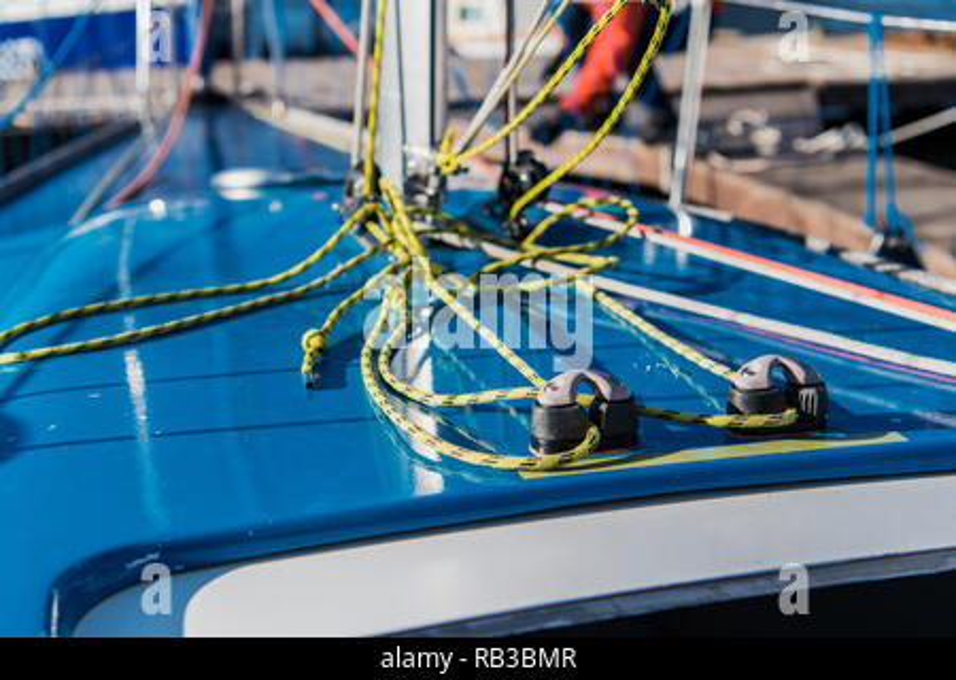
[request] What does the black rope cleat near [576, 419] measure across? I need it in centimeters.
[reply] 6.3 centimetres
